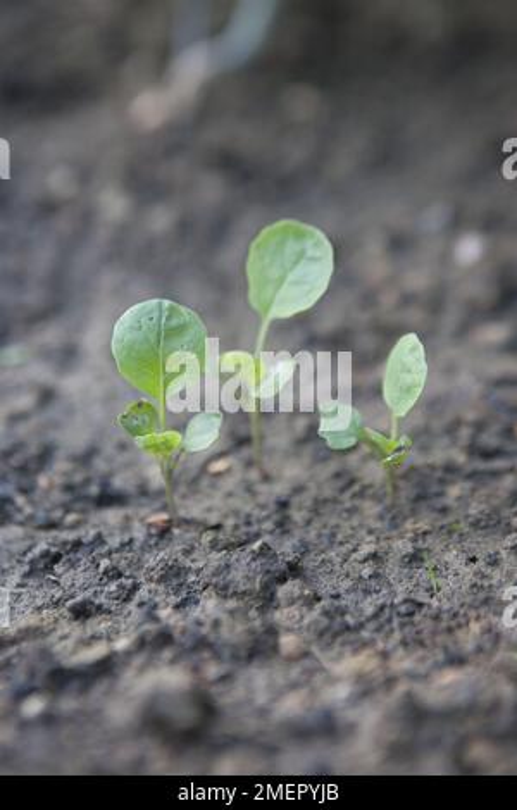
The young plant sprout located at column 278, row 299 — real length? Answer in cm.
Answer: About 5.2cm
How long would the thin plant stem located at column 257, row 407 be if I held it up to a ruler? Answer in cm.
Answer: About 3.3cm
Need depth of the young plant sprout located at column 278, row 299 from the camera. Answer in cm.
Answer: About 33.6cm
